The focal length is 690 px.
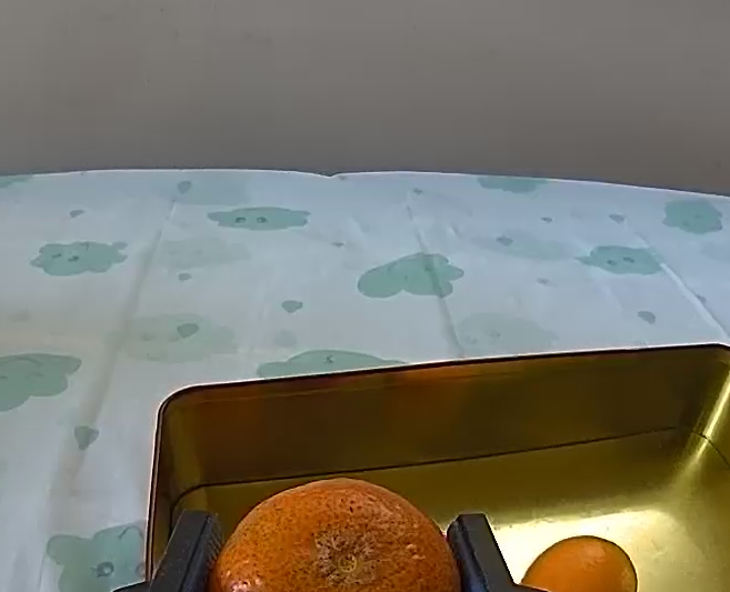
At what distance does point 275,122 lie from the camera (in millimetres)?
637

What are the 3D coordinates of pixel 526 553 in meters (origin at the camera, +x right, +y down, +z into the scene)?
(0.059, 0.092, 0.229)

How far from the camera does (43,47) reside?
58.4 cm

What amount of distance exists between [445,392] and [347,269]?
171mm

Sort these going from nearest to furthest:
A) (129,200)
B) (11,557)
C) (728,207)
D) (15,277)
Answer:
(11,557)
(15,277)
(129,200)
(728,207)

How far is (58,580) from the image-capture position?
0.204m

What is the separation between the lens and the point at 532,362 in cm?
25.0

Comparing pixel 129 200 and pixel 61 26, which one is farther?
pixel 61 26

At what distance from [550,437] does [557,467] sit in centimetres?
1.3

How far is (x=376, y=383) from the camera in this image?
0.239 metres

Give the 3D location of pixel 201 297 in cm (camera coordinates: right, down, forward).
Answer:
(-9.0, 0.0, 37.2)

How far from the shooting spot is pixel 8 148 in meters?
0.628

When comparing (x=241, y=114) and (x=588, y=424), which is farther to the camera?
(x=241, y=114)

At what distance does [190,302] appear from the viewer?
366 millimetres

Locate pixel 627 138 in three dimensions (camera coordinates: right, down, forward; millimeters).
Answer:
(268, -164, 652)

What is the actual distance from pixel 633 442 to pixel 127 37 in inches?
21.81

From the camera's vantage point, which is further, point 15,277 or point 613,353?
point 15,277

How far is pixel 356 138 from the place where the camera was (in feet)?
2.124

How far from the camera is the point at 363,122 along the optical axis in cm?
64.1

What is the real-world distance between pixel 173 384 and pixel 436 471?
0.414ft

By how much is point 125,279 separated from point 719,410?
32.5cm

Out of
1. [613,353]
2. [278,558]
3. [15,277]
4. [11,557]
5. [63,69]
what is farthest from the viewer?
[63,69]

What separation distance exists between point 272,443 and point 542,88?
508mm
